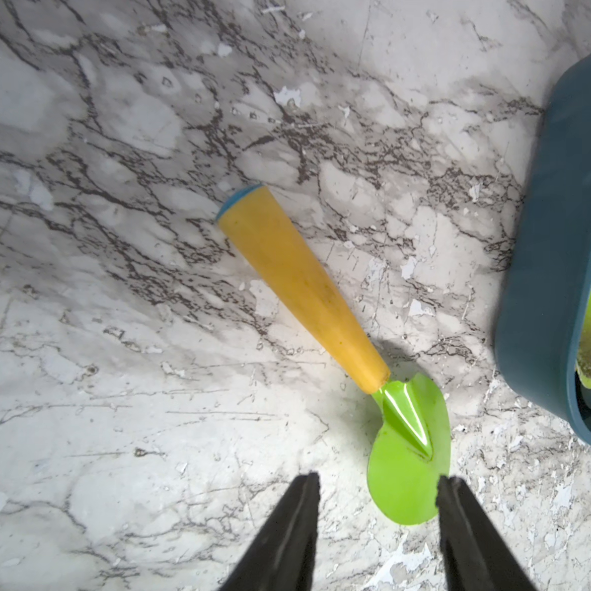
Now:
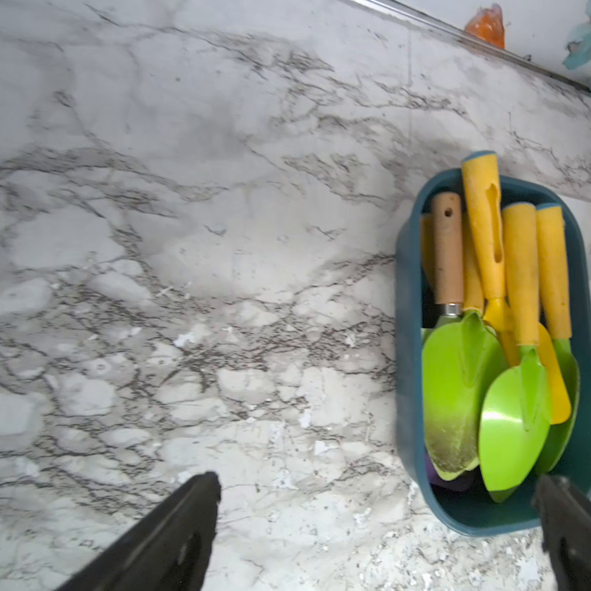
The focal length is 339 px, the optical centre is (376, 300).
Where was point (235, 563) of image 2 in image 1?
[299, 412]
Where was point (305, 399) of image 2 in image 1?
[412, 244]
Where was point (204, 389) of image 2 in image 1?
[301, 179]
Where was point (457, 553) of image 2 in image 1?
[512, 465]
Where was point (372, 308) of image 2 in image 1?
[504, 164]
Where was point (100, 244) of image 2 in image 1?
out of view
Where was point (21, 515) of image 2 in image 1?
[19, 261]
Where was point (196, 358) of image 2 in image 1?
[298, 132]
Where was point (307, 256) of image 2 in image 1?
[453, 58]
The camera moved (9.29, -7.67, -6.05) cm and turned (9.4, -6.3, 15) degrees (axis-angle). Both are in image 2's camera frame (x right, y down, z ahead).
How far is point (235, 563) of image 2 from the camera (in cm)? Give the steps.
In image 1: (299, 412)
Lens distortion: small, but non-square pixels can throw off triangulation
Depth by eye ≈ 22.8 cm
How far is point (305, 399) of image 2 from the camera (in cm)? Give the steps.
In image 1: (412, 244)
Lens distortion: small, but non-square pixels can throw off triangulation
Depth by eye ≈ 25.9 cm
